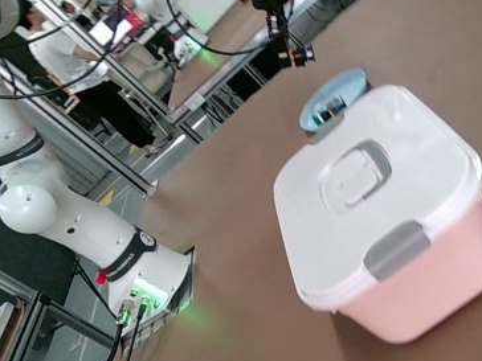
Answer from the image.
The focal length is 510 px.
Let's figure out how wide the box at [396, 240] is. That'd be about 23.4 cm.
